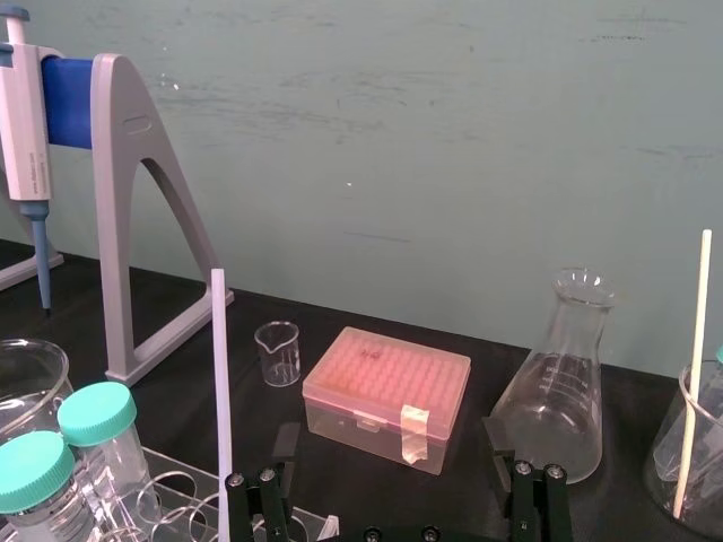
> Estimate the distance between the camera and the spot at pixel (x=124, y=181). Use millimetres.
approx. 364mm
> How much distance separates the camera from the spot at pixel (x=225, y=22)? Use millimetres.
approx. 667mm
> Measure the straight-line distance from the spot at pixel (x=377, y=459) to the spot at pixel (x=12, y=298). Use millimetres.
approx. 491mm
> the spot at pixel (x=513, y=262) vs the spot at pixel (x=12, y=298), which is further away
the spot at pixel (x=513, y=262)
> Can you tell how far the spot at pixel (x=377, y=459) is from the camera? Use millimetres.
approx. 347mm
